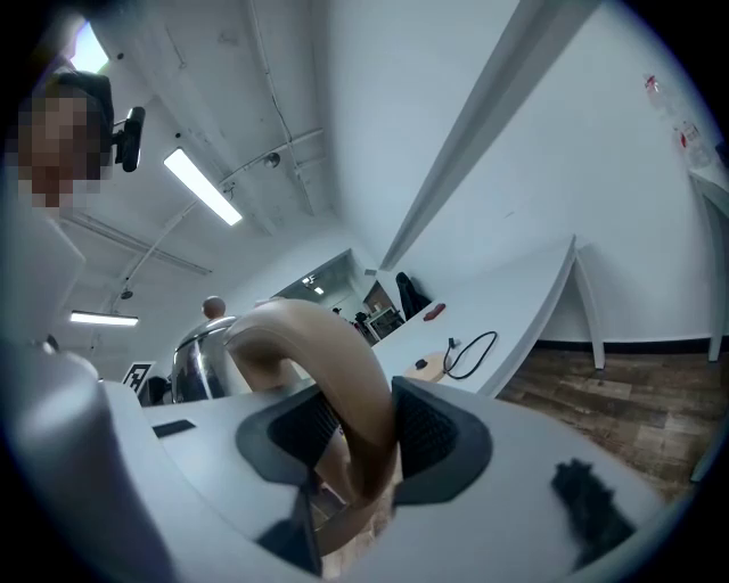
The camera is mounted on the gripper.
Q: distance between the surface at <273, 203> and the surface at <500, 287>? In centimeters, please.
about 320.7 centimeters
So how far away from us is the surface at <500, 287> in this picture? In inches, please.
about 24.4 inches
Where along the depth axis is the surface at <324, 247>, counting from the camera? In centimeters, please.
about 314.4 centimeters
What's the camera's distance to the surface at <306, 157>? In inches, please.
about 73.7 inches
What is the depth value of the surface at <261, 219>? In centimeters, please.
about 247.5 centimeters
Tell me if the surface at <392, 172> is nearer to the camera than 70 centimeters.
no
